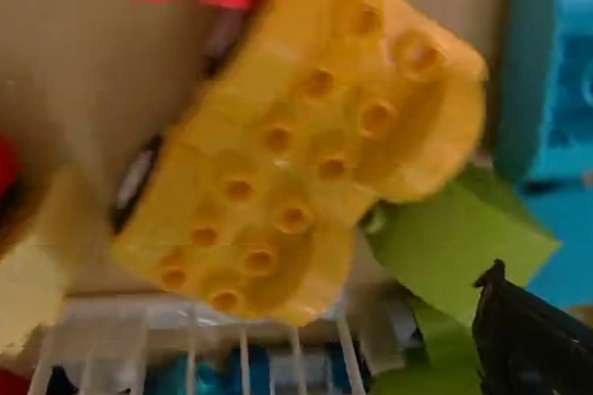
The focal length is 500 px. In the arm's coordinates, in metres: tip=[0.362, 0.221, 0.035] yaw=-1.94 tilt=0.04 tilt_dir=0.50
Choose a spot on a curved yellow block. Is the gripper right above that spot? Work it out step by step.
Curved yellow block: at (345, 105)
Where the gripper would land: (236, 211)
Offset right in the picture ≈ 0.024 m
Offset up in the picture ≈ 0.029 m
Picture right, in the arm's axes = (cos(yaw), sin(yaw)) = (cos(-1.94), sin(-1.94)) = (-0.361, -0.933)
Picture up, in the arm's axes = (-sin(yaw), cos(yaw)) = (0.933, -0.361)
Move = offset right × picture right + offset up × picture up = 0.024 × (-0.361, -0.933) + 0.029 × (0.933, -0.361) = (0.018, -0.033) m
Target = tip + move = (0.362, 0.221) + (0.018, -0.033) = (0.380, 0.188) m
Length of the move = √(0.018² + (-0.033)²) = 0.038 m
Lined up (within 0.02 m)? 0.038 ≥ 0.02, so no
